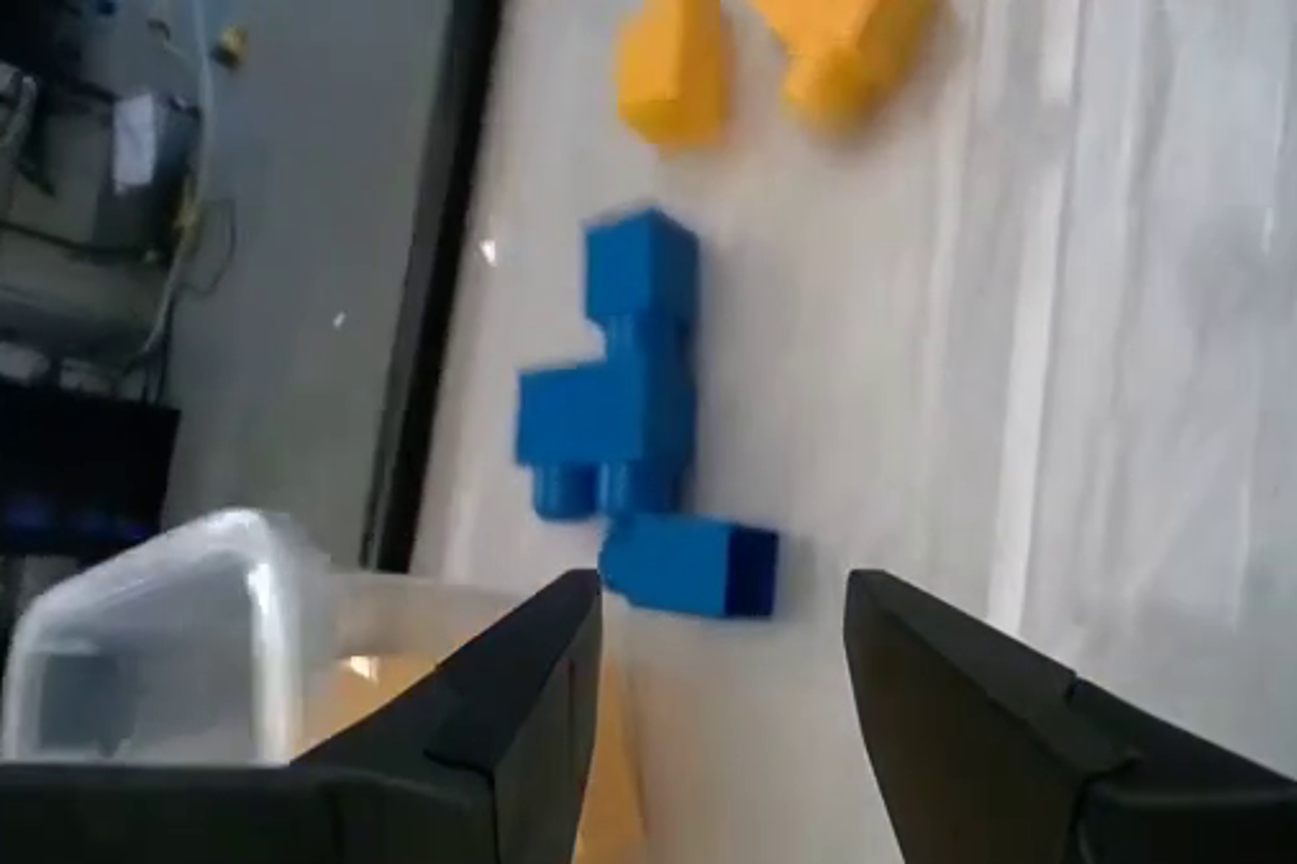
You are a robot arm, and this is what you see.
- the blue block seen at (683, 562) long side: 6 cm
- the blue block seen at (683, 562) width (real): 3 cm
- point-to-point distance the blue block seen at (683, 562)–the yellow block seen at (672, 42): 19 cm
